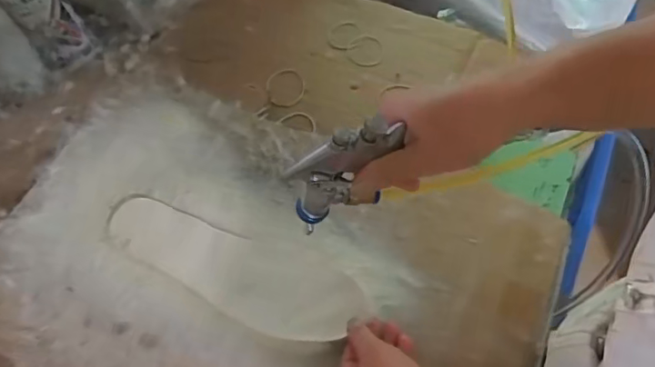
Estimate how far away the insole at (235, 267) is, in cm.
52.4
